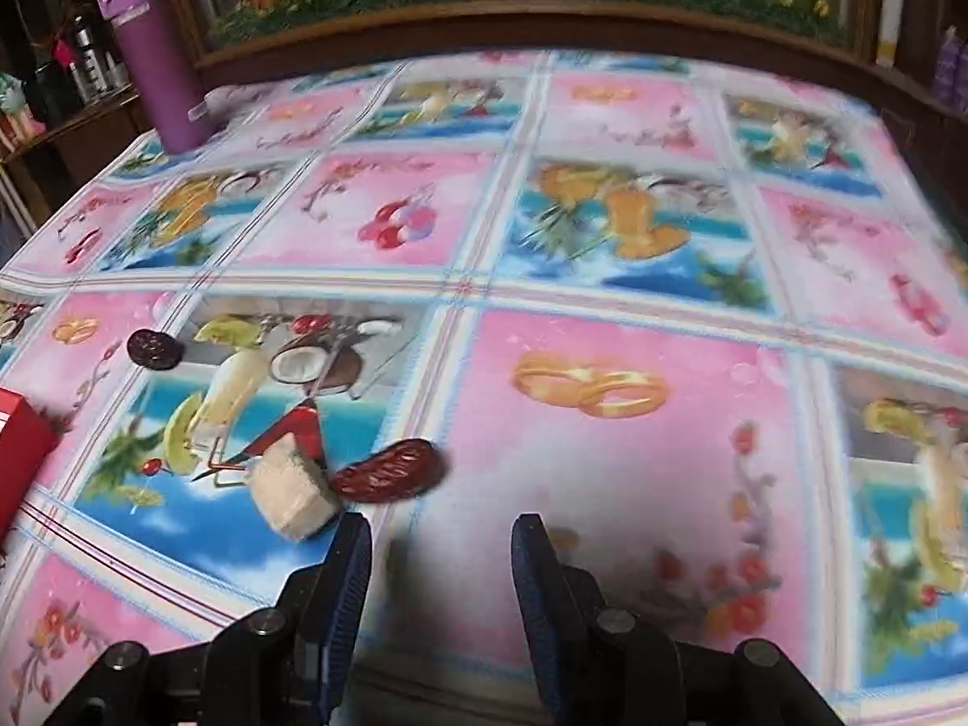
Question: What distance is the dark round fruit from the camera at? Roughly is fine. Don't use digits.
Answer: One hundred ninety-six millimetres.

Question: the red date how wide
Roughly is fine. Don't use digits.
Answer: Sixteen millimetres.

Question: Sanity check: how long is the red date really? Roughly is fine. Don't use digits.
Answer: Thirty-three millimetres.

Question: How far into the scene is the red date, counting from the camera? Roughly is fine. Don't use digits.
Answer: One hundred forty-one millimetres.

Question: please estimate depth for the beige chunk
Roughly is fine. Don't use digits.
Answer: One hundred thirty millimetres.

